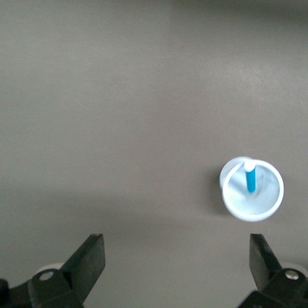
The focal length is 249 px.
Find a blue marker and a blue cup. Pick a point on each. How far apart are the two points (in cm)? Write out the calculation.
Blue marker: pixel (251, 178), depth: about 37.6 cm
Blue cup: pixel (264, 199), depth: about 40.5 cm
Gap across the image: about 4.6 cm
Depth gap = 40.5 - 37.6 = 2.9 cm
Straight-line distance = sqrt(gap across the image^2 + depth gap^2) = sqrt(4.6^2 + 2.9^2) = 5.4 cm
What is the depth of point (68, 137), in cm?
45.9
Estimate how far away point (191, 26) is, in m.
0.440
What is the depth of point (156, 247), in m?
0.475
